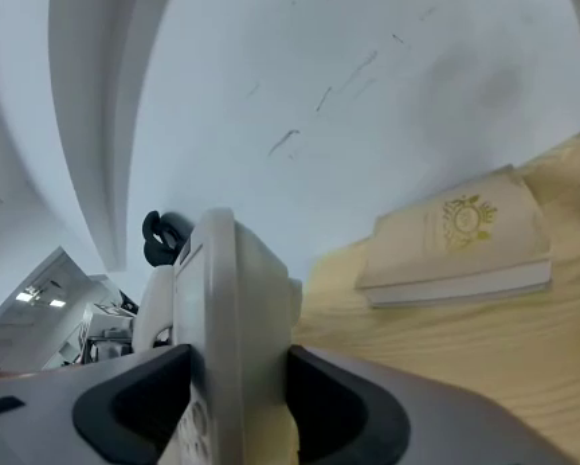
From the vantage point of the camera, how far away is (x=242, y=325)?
7.1 cm

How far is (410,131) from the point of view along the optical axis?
0.279 meters

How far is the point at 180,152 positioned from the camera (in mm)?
462

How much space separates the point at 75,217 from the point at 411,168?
5.018ft

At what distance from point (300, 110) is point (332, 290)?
1.052ft

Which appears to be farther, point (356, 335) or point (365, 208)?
point (365, 208)

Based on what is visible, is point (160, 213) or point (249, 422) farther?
point (160, 213)

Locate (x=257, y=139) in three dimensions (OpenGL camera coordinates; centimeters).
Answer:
(-5.8, 18.3, -37.9)

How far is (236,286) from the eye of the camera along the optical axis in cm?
7.4

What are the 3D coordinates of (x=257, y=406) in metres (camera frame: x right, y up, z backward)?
(-0.010, -0.072, -0.067)

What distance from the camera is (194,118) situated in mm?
387

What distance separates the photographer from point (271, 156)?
1.290 ft

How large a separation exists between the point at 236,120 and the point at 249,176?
0.124 metres

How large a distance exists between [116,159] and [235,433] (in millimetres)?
902

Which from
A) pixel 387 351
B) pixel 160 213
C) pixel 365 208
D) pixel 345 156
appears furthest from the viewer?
pixel 160 213

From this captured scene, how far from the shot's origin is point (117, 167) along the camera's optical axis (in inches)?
24.02

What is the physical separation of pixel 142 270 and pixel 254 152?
165.3 centimetres

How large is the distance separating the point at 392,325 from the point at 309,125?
0.323 meters

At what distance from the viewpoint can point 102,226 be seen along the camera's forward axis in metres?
0.961

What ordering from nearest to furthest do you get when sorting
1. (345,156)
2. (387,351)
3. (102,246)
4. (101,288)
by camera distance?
1. (387,351)
2. (345,156)
3. (102,246)
4. (101,288)

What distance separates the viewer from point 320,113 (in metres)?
0.313

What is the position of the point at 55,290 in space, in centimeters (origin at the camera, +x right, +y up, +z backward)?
(-634.2, -151.7, -313.2)
